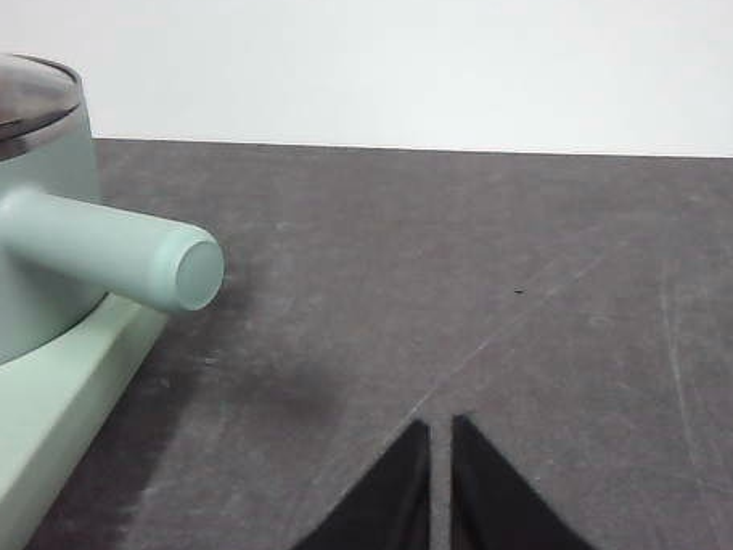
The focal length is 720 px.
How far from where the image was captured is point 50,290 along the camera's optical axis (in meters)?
0.31

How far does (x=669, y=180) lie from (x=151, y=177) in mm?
465

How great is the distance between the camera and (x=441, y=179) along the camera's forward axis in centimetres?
65.2

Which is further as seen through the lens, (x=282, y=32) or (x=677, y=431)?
(x=282, y=32)

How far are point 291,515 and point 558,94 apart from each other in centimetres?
51.7

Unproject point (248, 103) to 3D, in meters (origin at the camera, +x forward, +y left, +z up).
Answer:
(0.721, 0.114, 0.167)

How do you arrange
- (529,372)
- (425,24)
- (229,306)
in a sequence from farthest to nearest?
(425,24)
(229,306)
(529,372)

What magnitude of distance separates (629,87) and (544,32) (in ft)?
0.32

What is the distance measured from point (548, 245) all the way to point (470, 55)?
24.1cm

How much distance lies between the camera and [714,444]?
33.2 centimetres

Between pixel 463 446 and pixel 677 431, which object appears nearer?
pixel 463 446

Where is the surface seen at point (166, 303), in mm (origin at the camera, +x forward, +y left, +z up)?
(250, 66, -9)

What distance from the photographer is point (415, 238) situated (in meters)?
0.54

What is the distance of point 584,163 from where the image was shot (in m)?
0.69

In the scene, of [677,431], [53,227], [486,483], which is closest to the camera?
[486,483]

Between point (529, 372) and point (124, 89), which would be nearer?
point (529, 372)

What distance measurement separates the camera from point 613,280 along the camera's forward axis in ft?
1.56

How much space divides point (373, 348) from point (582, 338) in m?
0.12

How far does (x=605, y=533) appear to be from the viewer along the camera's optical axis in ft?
0.94

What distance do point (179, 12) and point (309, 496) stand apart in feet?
1.71

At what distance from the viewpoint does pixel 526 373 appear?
15.19 inches

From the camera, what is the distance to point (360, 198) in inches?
23.92

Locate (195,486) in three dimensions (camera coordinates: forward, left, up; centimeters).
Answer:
(31.8, 7.2, -9.0)
